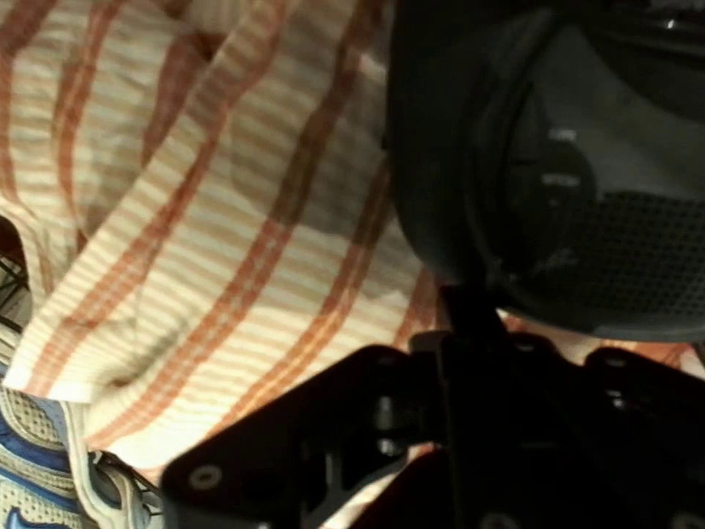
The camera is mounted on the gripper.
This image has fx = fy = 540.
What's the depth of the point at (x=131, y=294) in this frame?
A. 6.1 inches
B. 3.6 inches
A

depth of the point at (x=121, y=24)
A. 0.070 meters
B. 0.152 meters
B

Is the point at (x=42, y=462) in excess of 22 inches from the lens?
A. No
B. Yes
A

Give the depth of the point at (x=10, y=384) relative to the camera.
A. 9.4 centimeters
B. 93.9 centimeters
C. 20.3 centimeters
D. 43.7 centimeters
C

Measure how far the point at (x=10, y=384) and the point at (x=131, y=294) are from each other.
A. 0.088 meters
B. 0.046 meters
A

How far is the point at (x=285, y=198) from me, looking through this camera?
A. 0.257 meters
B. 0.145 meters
B

